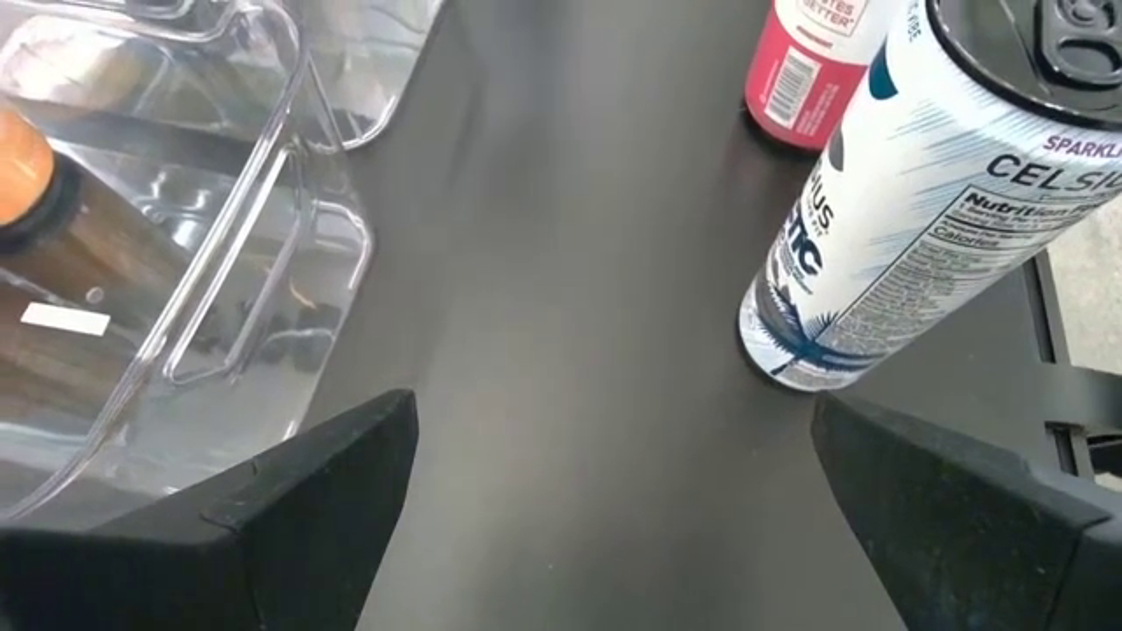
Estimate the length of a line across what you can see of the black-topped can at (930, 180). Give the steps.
Actual size ≈ 5.0 cm
Endpoints: (839, 130), (1045, 243)
Apparent size = √((1045 - 839)² + (243 - 130)²) = 235 px
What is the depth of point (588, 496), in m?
0.216
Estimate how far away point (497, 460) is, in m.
0.222
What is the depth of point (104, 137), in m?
0.282
